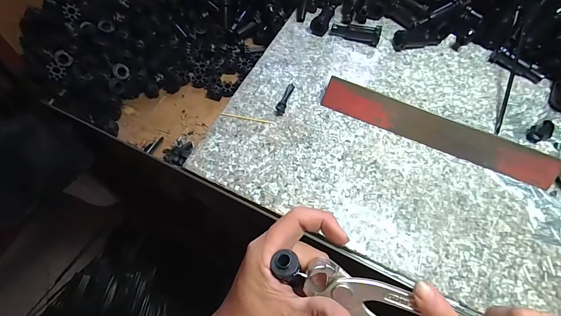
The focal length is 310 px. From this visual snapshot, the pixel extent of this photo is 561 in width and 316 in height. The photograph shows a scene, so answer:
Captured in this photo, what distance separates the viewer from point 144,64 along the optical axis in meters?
0.384

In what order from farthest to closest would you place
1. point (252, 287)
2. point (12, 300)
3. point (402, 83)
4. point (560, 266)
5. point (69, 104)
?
point (12, 300), point (402, 83), point (69, 104), point (560, 266), point (252, 287)

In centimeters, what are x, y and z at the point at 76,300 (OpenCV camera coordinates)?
(-60.9, 42.5, 91.6)

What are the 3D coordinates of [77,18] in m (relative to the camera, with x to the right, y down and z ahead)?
(-0.247, -0.170, 0.372)

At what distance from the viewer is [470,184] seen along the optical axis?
1.100 ft

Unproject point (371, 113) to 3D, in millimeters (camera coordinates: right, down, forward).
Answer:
(106, -51, 360)

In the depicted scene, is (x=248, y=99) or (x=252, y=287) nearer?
(x=252, y=287)

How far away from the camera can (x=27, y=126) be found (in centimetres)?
33.7

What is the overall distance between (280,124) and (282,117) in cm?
1.0

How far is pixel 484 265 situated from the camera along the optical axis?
294 mm

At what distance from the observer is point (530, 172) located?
1.122 ft

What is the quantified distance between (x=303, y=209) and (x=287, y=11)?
1.098ft

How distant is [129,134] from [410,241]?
32.9cm

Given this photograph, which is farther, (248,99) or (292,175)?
(248,99)

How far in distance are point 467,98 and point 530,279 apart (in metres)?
0.217

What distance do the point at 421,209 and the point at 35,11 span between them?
0.483 m

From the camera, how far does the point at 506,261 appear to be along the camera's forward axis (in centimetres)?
29.7

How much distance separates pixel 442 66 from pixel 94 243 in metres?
1.144

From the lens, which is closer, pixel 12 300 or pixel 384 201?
pixel 384 201

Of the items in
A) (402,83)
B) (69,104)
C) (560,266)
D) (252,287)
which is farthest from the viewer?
(402,83)

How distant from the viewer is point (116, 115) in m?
0.371

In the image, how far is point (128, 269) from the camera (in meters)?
0.922

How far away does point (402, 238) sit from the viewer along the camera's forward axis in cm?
30.1
